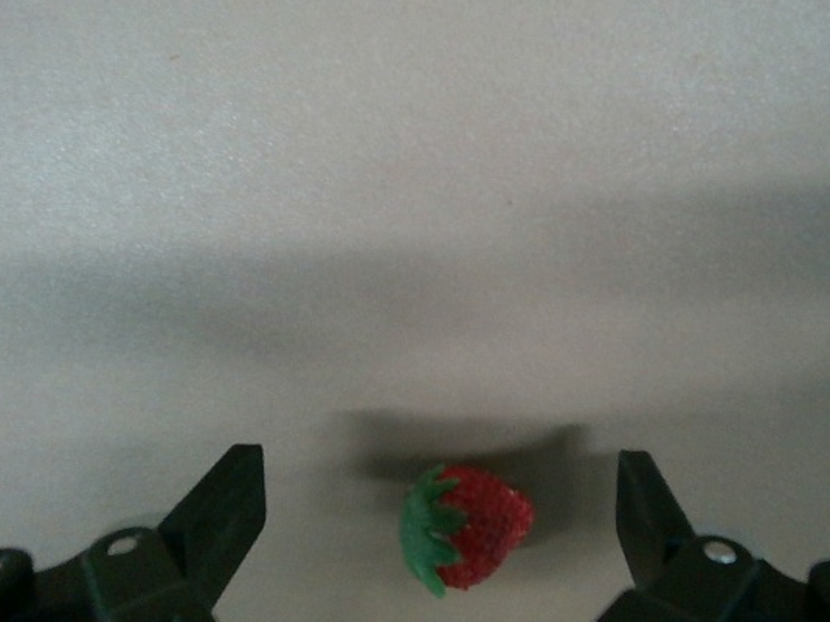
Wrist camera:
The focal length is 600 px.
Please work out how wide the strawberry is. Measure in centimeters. About 3.0 cm
